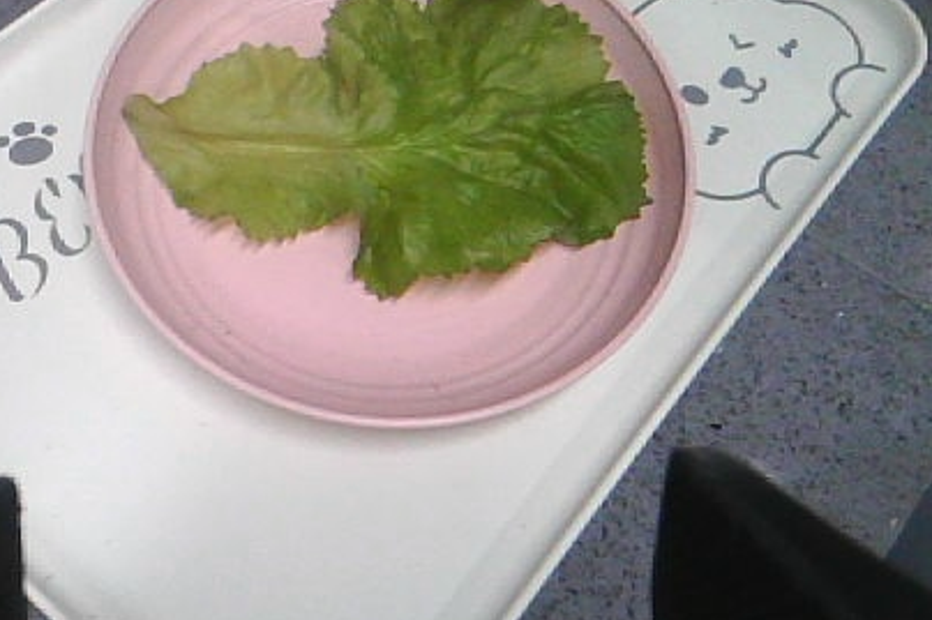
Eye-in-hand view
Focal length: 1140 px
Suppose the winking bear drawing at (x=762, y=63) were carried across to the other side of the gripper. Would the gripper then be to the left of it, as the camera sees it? no
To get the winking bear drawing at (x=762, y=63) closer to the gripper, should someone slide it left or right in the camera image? left
